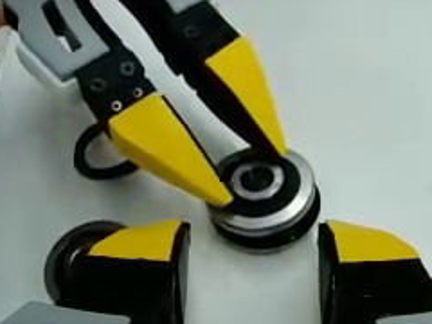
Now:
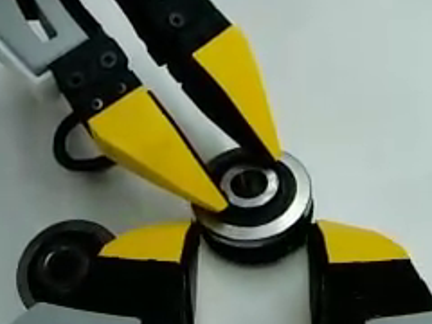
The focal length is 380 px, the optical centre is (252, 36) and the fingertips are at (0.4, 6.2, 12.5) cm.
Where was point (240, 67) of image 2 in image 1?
[249, 73]
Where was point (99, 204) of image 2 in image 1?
[121, 205]
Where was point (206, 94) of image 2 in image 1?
[218, 98]
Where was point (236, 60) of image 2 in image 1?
[245, 66]
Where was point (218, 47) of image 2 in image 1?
[228, 55]
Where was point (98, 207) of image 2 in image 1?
[119, 209]
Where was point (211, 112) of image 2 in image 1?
[223, 115]
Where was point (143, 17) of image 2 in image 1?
[160, 30]
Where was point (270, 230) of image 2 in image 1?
[275, 220]
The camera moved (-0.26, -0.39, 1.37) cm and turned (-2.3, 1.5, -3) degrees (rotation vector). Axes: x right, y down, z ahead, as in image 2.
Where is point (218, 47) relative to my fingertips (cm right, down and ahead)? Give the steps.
Same point in image 1: (228, 55)
Lens distortion: small
Corrected for the turn = (228, 55) rotated by (2.3, -1.5, 3) degrees = (217, 38)
Parallax in y = 38 - 47 = -9 px, too small to triangulate
Depth ≈ 13.3 cm
Right of the camera = (x - centre x) × depth / focal length = (218 - 252) × 13.3 / 380 = -1.2 cm
Down from the camera = (y - centre y) × depth / focal length = (47 - 36) × 13.3 / 380 = 0.4 cm
Offset = (right, down, depth) - fingertips = (-1.2, 0.4, 13.3) - (0.4, 6.2, 12.5) = (-1.6, -5.8, 0.8) cm
If I closed now, would that point be between the fingertips? no
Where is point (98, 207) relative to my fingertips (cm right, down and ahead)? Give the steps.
Same point in image 1: (119, 209)
Lens distortion: too large to triangulate
Depth ≈ 13.9 cm
Right of the camera ≈ -6.5 cm
Down from the camera ≈ 7.2 cm
Offset = (right, down, depth) - fingertips = (-6.5, 7.2, 13.9) - (0.4, 6.2, 12.5) = (-6.9, 1.0, 1.4) cm
If I closed now, would that point be between the fingertips? no
